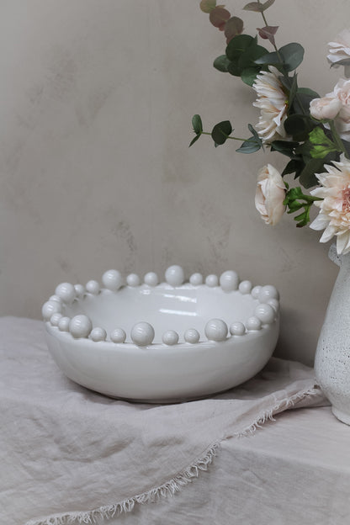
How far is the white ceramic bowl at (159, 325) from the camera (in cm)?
148.4
